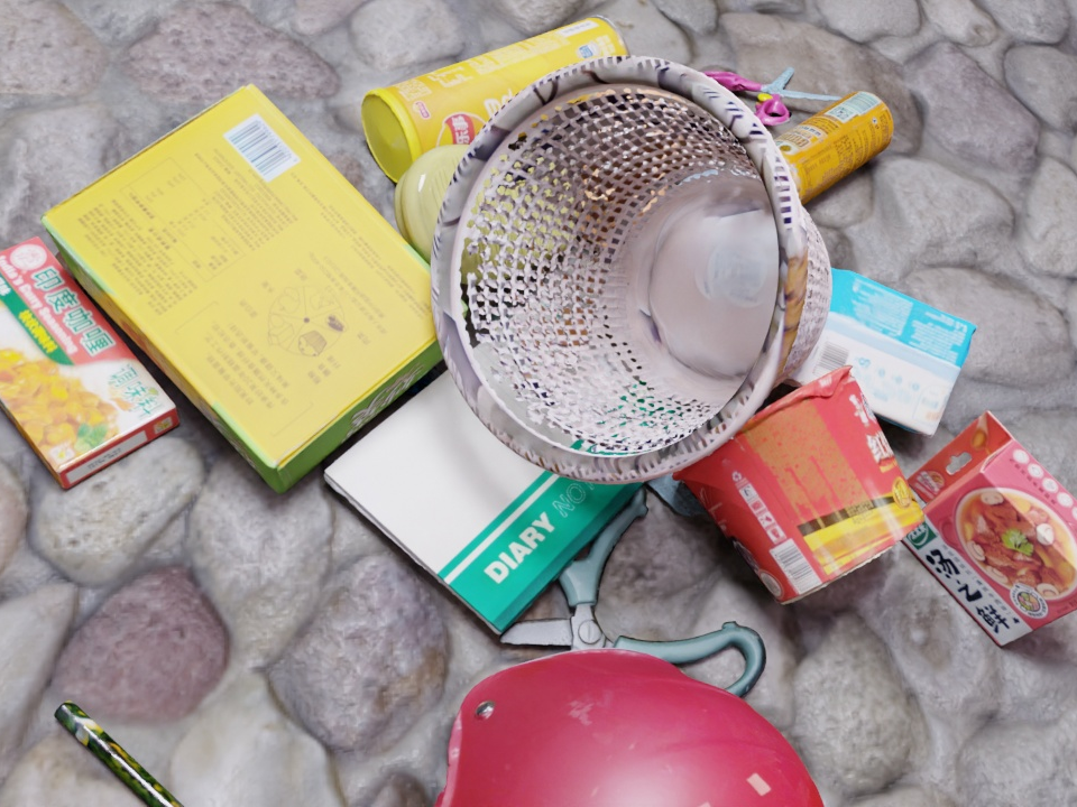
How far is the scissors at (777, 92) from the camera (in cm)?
90.1
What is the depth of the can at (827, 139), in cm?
86.0
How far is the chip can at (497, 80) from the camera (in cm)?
80.0
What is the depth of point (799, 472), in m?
0.61
